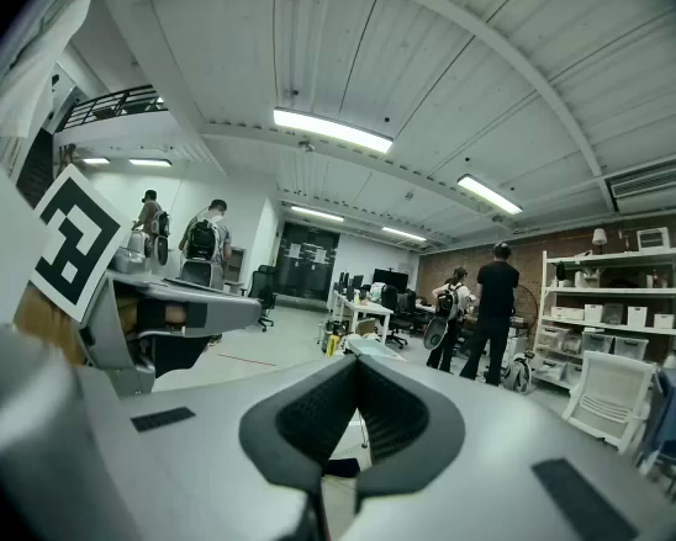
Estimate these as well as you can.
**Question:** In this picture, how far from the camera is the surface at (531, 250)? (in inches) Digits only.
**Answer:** 94.1

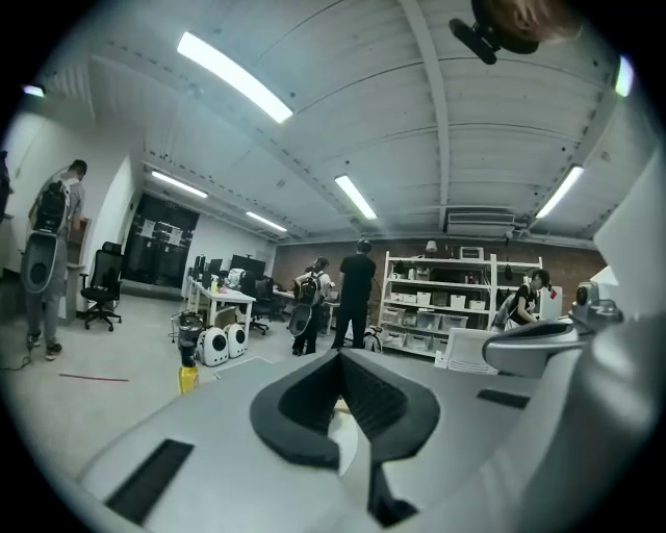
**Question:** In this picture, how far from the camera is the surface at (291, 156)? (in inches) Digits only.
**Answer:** 78.4

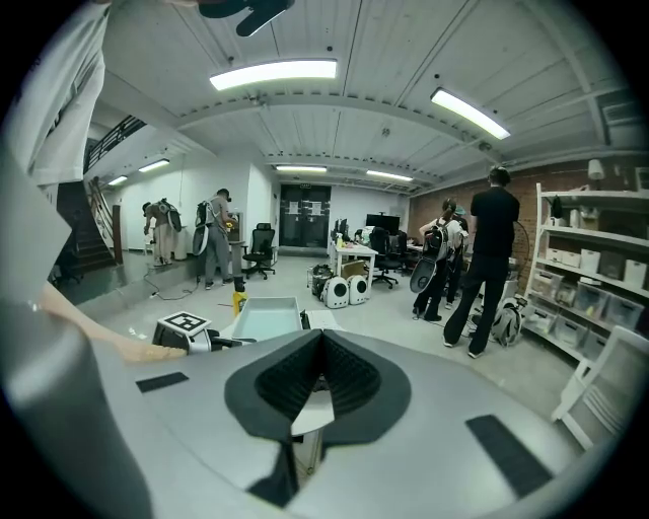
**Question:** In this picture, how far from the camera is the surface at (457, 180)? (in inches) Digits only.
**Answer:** 106.6

